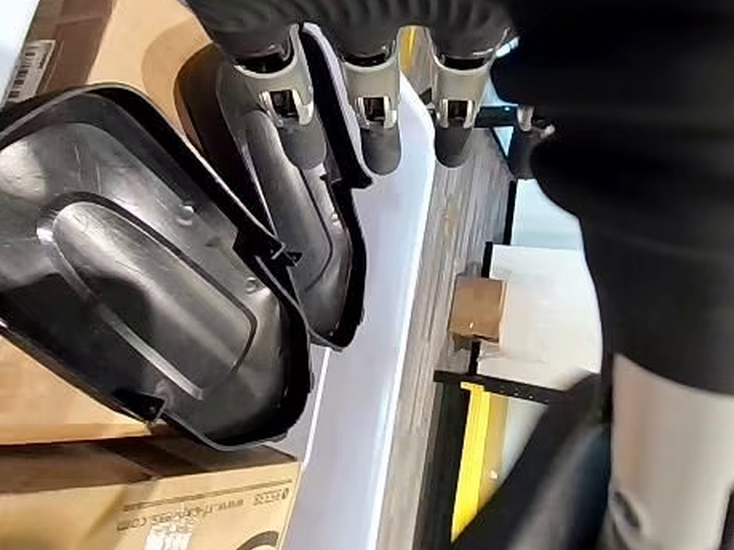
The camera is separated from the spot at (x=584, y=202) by 0.06 m.
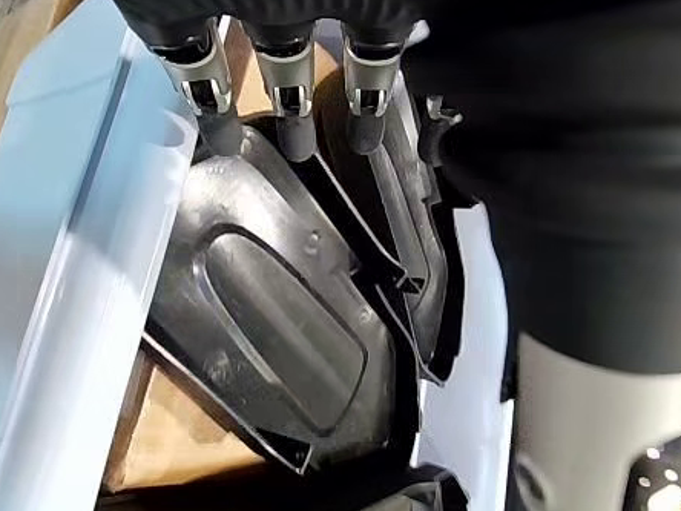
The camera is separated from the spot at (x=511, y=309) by 0.07 m.
